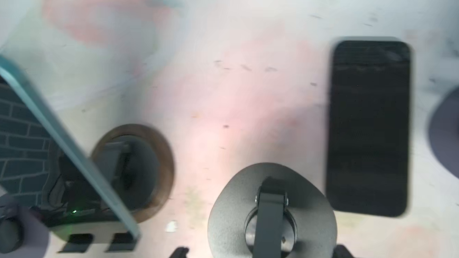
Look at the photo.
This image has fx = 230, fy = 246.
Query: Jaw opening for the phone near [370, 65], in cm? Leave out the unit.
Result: 6.9
